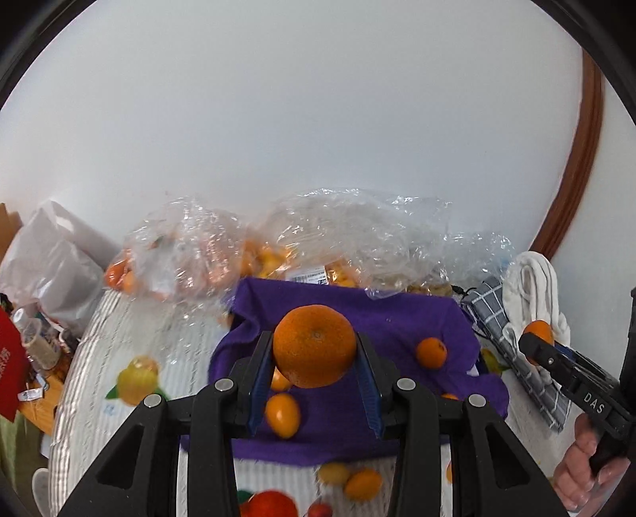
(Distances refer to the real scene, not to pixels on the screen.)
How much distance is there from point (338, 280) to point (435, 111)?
30.9 centimetres

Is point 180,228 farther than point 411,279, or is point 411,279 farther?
point 411,279

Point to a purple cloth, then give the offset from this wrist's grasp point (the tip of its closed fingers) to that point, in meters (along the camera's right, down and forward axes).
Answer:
(398, 318), offset (0.122, 0.030, 0.208)

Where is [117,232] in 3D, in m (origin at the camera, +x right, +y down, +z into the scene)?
(-0.384, -0.081, 0.360)

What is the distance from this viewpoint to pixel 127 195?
1.048 ft

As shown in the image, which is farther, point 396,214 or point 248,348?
point 396,214

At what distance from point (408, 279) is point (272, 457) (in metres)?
0.299

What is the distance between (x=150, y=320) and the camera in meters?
0.263

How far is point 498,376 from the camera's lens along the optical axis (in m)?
0.237

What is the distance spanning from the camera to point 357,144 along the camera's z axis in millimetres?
319

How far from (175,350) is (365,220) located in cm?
32.3

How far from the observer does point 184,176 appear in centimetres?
32.0

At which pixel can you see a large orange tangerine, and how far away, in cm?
[314, 345], 10.2 cm

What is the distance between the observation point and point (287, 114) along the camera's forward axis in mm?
283

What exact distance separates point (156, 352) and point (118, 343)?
2.39 inches

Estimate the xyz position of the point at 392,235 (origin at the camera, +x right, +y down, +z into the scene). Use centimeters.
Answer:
(12.5, -6.1, 37.2)

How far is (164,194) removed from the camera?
1.092ft

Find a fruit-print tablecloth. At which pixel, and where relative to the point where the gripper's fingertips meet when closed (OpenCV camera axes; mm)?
(131, 358), offset (-215, 65, 86)

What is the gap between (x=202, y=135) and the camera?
28.5cm

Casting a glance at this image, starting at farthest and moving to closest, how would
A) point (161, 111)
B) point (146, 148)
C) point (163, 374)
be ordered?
point (146, 148)
point (161, 111)
point (163, 374)
